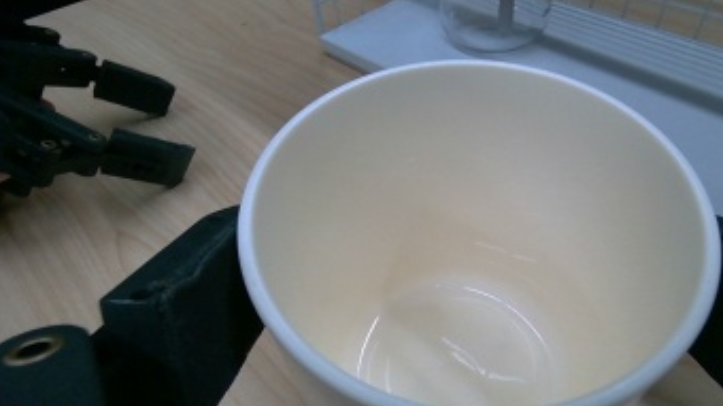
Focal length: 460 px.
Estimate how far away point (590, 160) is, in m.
0.10
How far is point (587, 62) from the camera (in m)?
0.29
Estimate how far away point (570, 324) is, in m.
0.12
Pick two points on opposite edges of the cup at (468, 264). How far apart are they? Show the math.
Real size ≈ 7.2 cm
Endpoints: (241, 264), (719, 264)
Apparent size = 719 - 241 = 478 px
